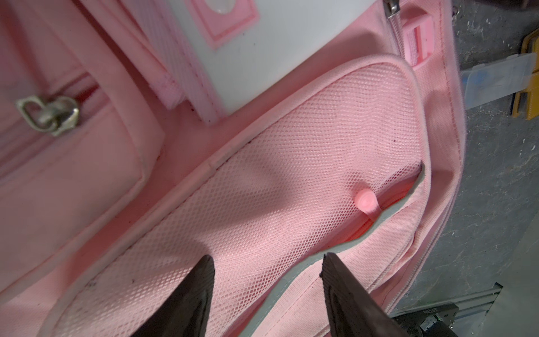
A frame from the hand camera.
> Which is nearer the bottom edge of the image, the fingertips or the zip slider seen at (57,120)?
The fingertips.
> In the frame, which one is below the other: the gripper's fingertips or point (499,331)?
Point (499,331).
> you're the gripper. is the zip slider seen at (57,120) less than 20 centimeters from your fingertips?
Yes.
